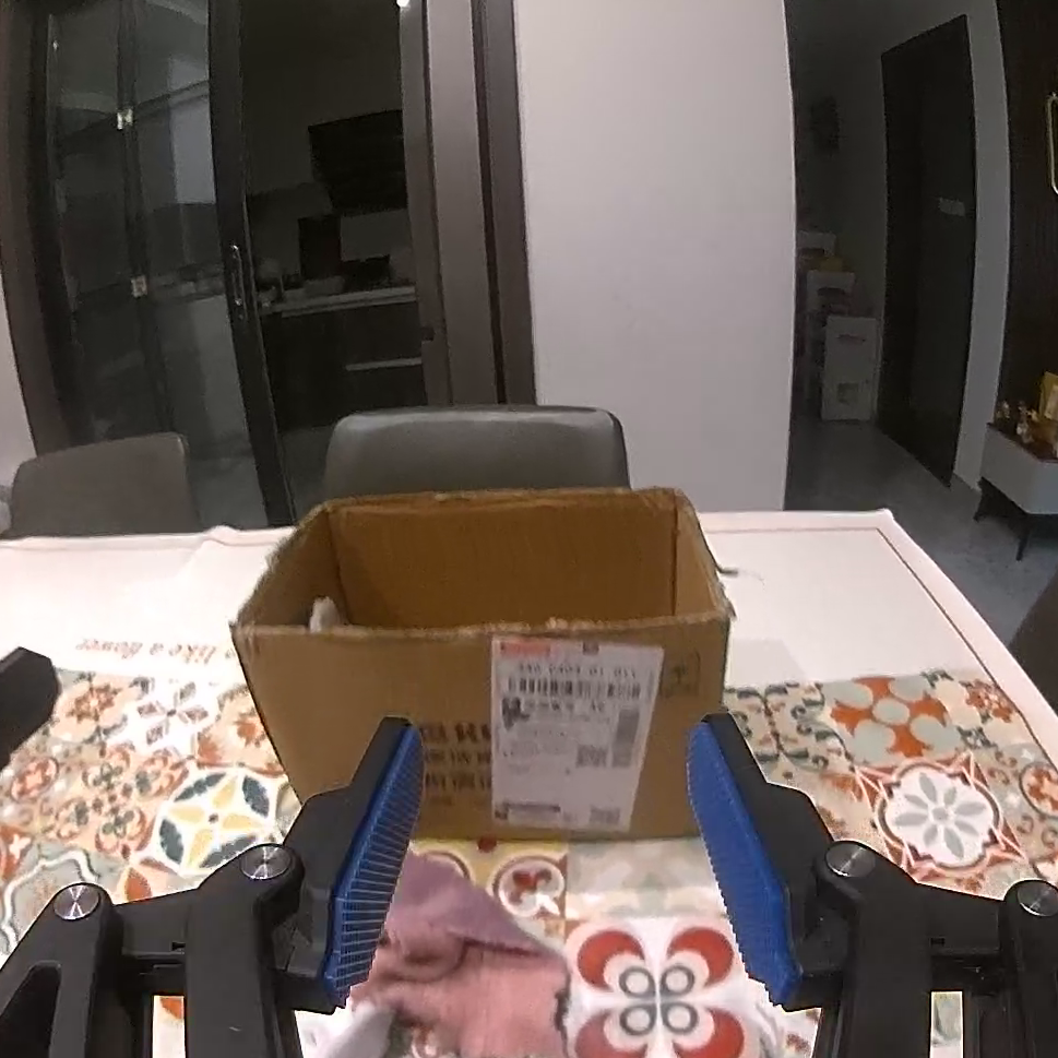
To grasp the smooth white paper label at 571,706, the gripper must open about 0.073 m.
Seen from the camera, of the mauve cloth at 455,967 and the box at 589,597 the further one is the box.
